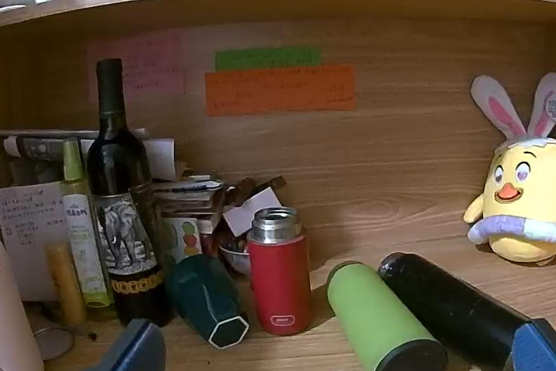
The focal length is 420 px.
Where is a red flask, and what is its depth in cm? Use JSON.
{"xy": [277, 241], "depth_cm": 39.8}
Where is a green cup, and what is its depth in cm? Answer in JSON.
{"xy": [402, 358], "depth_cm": 30.7}
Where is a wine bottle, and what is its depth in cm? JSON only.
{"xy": [118, 170], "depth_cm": 37.6}
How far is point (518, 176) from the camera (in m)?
0.53
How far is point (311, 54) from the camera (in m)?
0.56
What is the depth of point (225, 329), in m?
0.39
